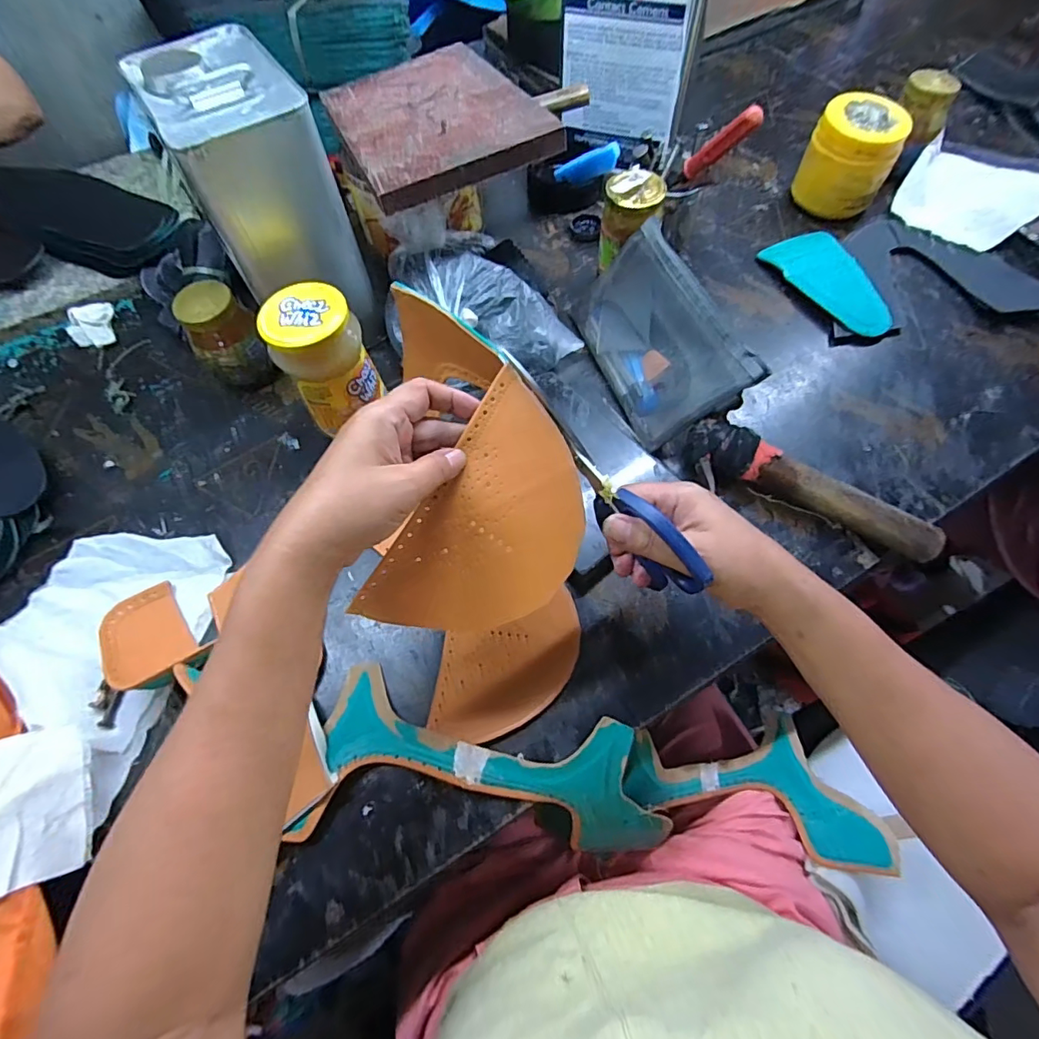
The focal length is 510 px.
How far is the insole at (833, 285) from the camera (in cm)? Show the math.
Endpoints: (781, 241), (893, 328)
Actual size ≈ 16.0 cm
Apparent size = sqrt((893 - 781)^2 + (328 - 241)^2) = 142 px
Depth = focal length * actual size / apparent size = 510 * 16.0 / 142 = 57.5 cm
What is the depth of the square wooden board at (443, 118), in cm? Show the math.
Endpoints: (349, 168), (537, 99)
Actual size ≈ 20.8 cm
Apparent size = sqrt((537 - 349)^2 + (168 - 99)^2) = 200 px
Depth = focal length * actual size / apparent size = 510 * 20.8 / 200 = 53.0 cm
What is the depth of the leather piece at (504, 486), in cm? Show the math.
Endpoints: (423, 297), (381, 622)
Actual size ≈ 23.0 cm
Apparent size = sqrt((423 - 381)^2 + (622 - 297)^2) = 328 px
Depth = focal length * actual size / apparent size = 510 * 23.0 / 328 = 35.8 cm
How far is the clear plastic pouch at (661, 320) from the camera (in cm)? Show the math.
Endpoints: (619, 249), (735, 406)
Actual size ≈ 19.2 cm
Apparent size = sqrt((735 - 619)^2 + (406 - 249)^2) = 195 px
Depth = focal length * actual size / apparent size = 510 * 19.2 / 195 = 50.2 cm
